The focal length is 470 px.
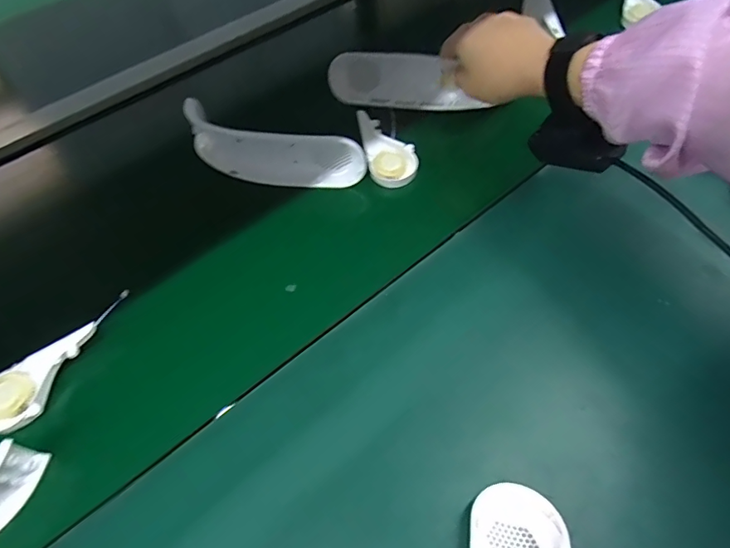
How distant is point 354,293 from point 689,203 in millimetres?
312

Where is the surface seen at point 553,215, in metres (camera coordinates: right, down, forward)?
(0.174, -0.054, 0.436)

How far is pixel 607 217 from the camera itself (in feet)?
1.387

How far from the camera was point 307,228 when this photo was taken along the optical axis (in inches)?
18.53

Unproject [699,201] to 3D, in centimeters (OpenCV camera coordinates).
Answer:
(28.8, -6.3, 41.0)

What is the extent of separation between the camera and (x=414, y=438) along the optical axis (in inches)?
17.61

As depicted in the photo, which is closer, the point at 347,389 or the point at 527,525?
the point at 527,525

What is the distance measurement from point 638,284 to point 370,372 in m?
0.251

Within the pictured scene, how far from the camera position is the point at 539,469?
1.355 feet

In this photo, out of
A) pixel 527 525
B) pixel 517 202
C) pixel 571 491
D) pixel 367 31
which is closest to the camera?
pixel 527 525

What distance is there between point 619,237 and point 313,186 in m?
0.284

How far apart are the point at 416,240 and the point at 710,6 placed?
27.7 centimetres

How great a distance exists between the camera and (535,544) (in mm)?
261

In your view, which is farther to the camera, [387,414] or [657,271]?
[387,414]

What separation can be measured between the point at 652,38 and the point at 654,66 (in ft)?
0.056

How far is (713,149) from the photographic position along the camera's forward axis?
294 millimetres

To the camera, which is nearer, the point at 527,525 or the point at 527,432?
the point at 527,525

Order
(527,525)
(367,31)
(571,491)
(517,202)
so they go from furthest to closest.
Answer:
(367,31) > (517,202) > (571,491) > (527,525)

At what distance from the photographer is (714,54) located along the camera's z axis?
27.9 cm

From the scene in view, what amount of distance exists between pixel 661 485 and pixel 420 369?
210 millimetres

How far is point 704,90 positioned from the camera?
0.279 metres

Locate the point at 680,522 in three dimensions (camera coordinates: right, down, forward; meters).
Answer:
(0.235, 0.185, 0.354)

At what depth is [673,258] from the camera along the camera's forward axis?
0.398 meters
